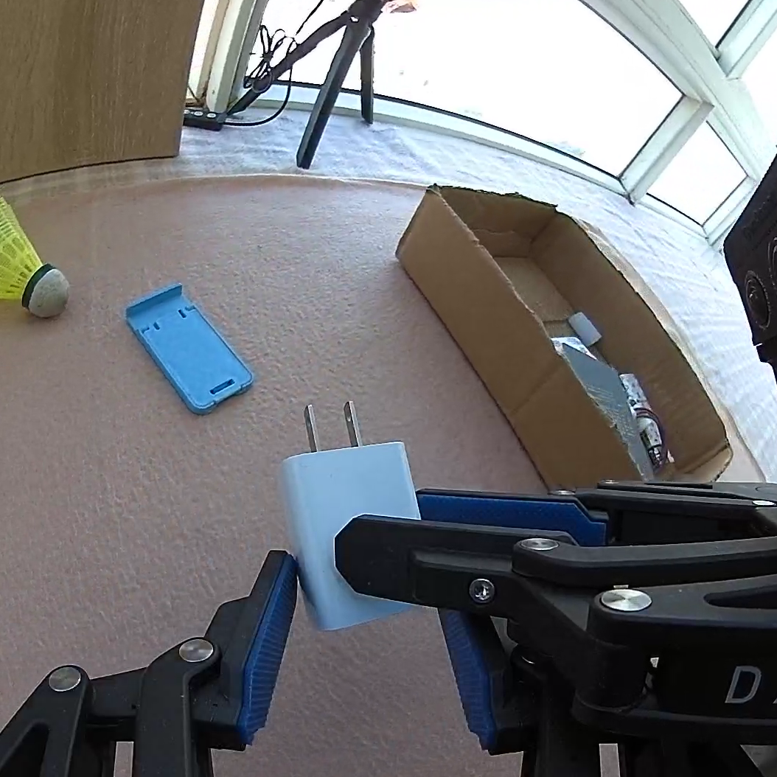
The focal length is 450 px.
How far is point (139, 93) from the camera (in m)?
0.242
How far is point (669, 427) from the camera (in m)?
0.317
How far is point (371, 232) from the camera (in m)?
0.324
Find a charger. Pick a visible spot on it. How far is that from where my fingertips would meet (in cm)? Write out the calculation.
Where the fingertips would meet: pixel (365, 561), depth ≈ 13.1 cm
Charger: pixel (329, 489), depth ≈ 11.6 cm
Ahead = object depth − fingertip depth = 11.6 − 13.1 = -1.5 cm
Right of the fingertips ≈ -0.9 cm
Down from the fingertips ≈ -2.3 cm
Distance = √(ahead² + right² + down²) = √((-1.5)² + (-0.9)² + (-2.3)²) = 2.9 cm
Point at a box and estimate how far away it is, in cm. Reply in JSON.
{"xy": [497, 312], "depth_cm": 24.9}
